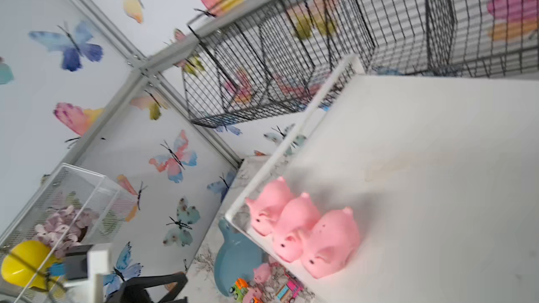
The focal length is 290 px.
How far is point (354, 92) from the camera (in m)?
0.292
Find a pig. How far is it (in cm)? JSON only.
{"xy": [300, 216], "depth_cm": 21.2}
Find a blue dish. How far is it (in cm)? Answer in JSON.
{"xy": [241, 255], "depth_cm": 73.4}
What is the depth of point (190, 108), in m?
0.870
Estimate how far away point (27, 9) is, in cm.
61.3
